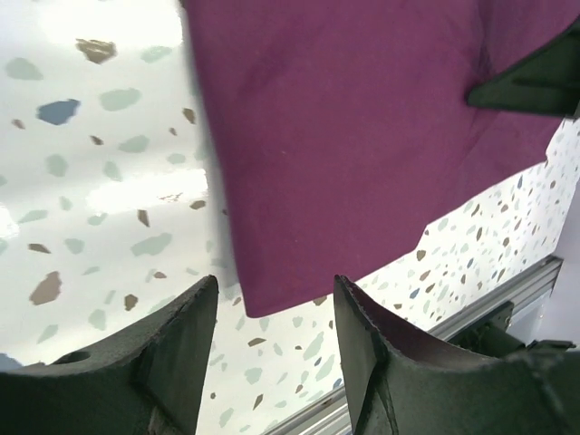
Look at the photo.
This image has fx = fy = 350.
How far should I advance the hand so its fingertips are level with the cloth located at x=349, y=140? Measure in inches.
5.6 in

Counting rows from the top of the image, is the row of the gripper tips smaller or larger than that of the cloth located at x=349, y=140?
larger

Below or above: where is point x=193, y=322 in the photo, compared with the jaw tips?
below

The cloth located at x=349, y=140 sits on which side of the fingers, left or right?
right

